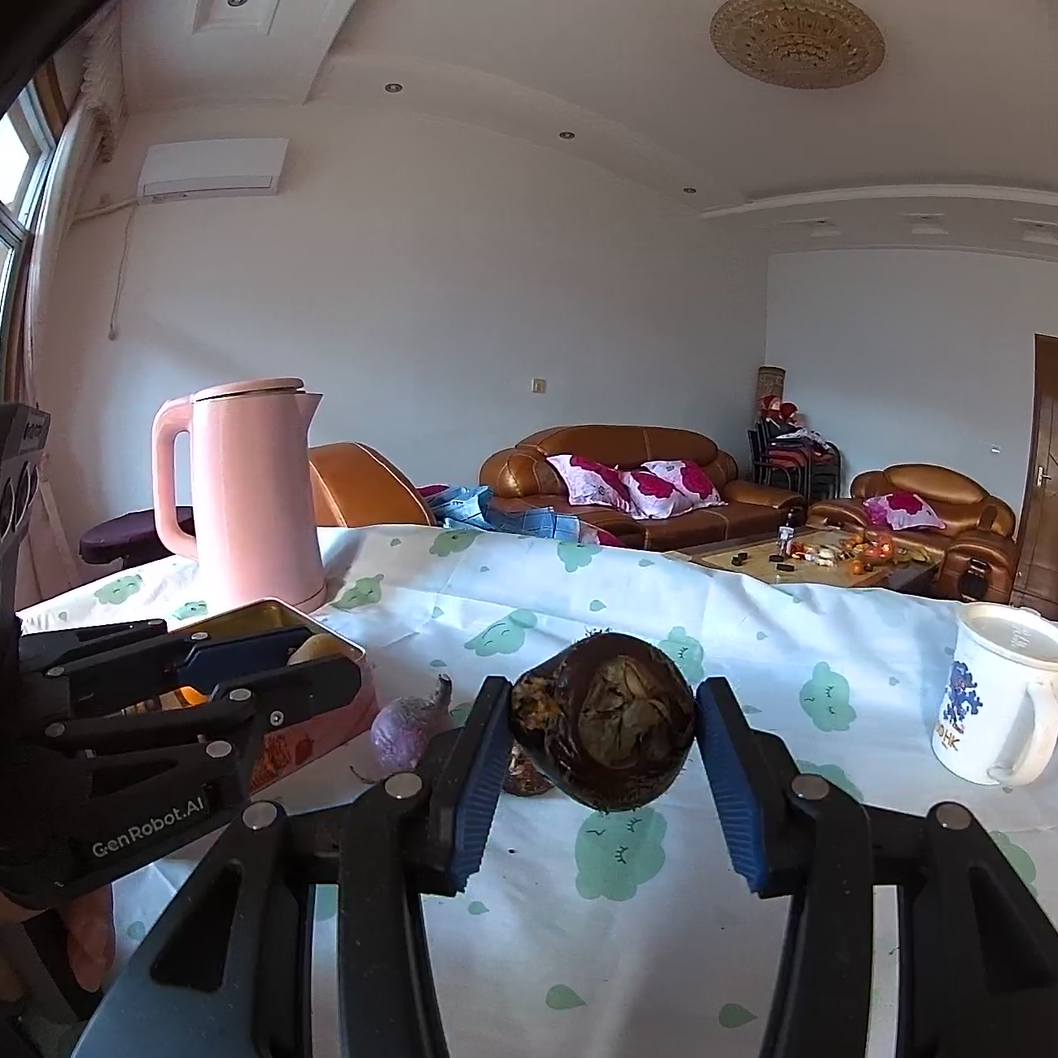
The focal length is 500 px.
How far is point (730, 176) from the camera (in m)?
2.780
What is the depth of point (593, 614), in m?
0.424
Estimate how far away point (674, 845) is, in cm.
20.9
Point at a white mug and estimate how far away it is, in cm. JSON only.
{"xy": [1000, 692], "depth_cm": 21.3}
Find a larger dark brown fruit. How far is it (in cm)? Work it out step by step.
Location: (603, 721)
Edge pixels: (541, 771), (681, 673)
Span in the image = √((681 - 541)² + (771 - 673)²) = 171 px
True span ≈ 3.9 cm
Depth = focal length · true span / span in the image = 500 · 3.9 / 171 = 11.4 cm
